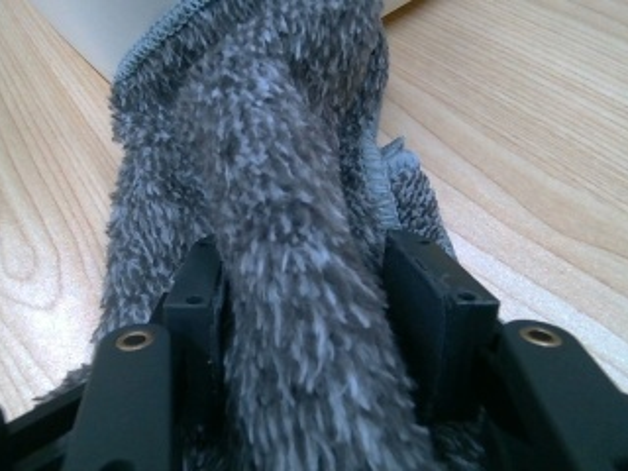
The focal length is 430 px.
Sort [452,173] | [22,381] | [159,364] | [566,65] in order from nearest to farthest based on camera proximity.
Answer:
[159,364] → [22,381] → [452,173] → [566,65]

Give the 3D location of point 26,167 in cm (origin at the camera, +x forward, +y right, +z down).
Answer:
(14.1, -10.1, -2.4)

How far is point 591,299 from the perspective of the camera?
0.379 feet

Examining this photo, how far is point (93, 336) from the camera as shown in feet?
0.34

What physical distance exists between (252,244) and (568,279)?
0.297 feet

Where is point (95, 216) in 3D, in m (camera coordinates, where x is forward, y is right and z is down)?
(0.130, -0.070, -0.006)

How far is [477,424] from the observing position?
74mm

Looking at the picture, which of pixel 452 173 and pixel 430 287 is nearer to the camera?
pixel 430 287

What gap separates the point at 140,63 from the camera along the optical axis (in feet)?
0.38

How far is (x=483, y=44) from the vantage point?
17.3cm

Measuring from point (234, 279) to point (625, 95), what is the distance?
0.511 feet

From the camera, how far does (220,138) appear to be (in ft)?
0.28

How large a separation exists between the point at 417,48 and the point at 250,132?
4.61 inches

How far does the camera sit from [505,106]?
0.505 ft

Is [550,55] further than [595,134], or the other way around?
[550,55]

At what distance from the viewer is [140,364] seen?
5.9 cm
